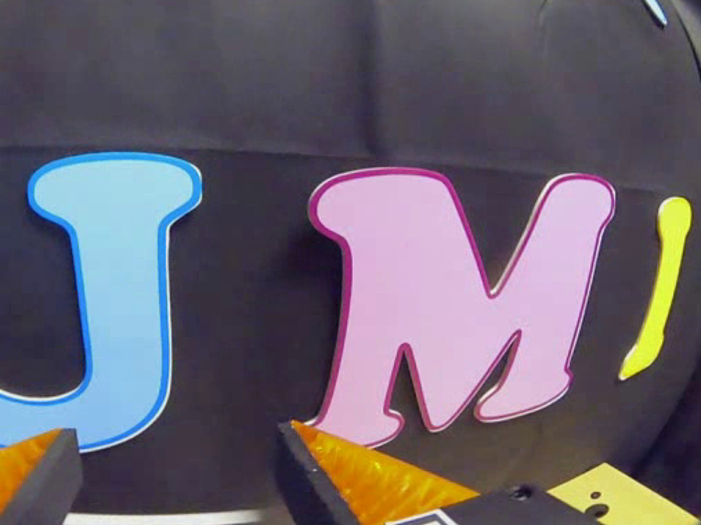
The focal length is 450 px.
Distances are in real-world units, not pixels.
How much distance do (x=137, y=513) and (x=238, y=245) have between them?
34.0 cm

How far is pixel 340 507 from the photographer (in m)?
0.084

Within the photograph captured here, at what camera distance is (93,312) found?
28.4 centimetres

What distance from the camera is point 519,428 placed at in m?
0.494

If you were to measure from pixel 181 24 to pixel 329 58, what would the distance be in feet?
0.387

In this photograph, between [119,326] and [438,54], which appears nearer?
[119,326]

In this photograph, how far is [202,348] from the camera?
32.6cm

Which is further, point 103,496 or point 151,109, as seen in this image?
point 103,496

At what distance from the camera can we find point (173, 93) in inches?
10.88

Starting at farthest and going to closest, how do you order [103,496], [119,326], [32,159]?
[103,496] > [119,326] > [32,159]

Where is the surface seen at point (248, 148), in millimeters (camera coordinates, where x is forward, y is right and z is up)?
(305, -71, 94)

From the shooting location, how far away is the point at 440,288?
1.255 ft

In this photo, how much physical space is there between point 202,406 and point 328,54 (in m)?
0.341

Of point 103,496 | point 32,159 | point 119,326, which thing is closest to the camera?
point 32,159

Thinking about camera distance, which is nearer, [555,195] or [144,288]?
[144,288]

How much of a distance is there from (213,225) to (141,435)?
22.0cm

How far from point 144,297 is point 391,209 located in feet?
0.674

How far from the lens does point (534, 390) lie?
0.467 metres

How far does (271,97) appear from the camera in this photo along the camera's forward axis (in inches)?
11.96

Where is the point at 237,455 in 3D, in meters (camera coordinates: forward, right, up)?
(0.369, -0.089, -0.205)

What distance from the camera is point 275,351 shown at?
1.148 feet

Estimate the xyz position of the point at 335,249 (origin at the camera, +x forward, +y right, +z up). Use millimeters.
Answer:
(344, -12, 11)

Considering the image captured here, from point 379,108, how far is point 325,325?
0.200 m
